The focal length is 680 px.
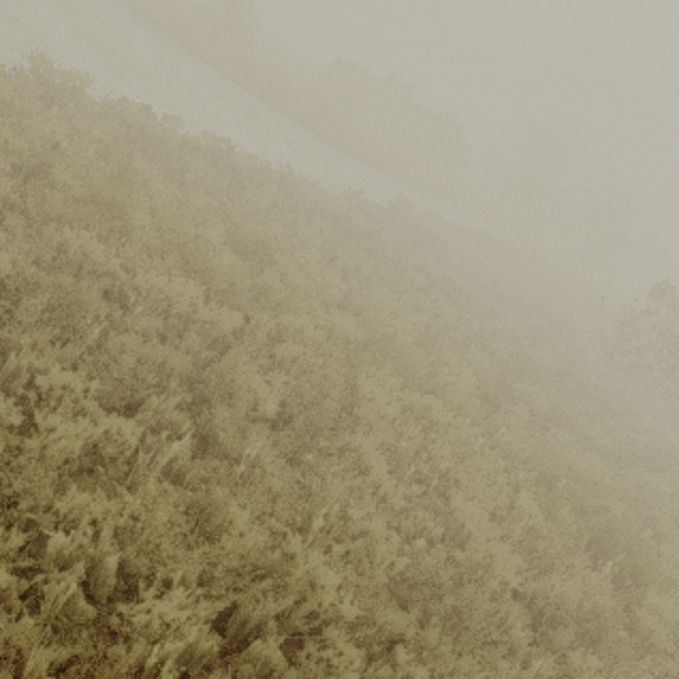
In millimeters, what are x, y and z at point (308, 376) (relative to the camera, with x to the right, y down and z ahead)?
(-366, 387, 7375)

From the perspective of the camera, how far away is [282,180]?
47.2ft

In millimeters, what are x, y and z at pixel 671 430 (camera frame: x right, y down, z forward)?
(6716, 1819, 14671)

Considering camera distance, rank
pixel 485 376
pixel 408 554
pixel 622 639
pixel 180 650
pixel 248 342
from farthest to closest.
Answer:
pixel 485 376 → pixel 248 342 → pixel 622 639 → pixel 408 554 → pixel 180 650

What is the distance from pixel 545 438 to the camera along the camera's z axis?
10582 millimetres

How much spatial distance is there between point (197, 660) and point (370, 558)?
168cm

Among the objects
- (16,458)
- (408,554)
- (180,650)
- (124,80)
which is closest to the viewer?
(180,650)

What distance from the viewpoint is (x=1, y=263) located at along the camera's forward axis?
226 inches

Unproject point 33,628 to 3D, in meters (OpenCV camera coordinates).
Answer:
(-1.58, 1.47, 3.42)

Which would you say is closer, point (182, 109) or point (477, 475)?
point (477, 475)

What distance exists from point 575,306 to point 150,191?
1726 cm

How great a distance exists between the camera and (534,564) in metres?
7.25

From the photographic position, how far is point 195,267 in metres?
7.81

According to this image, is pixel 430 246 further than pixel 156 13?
No

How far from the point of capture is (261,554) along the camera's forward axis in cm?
494

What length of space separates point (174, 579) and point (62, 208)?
422 centimetres

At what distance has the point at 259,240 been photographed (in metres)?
9.99

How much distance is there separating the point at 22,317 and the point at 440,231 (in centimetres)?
1611

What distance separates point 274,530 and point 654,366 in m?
19.0

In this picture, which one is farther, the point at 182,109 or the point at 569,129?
the point at 569,129

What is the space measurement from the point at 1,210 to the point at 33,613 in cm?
484

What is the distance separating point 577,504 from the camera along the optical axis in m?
9.30
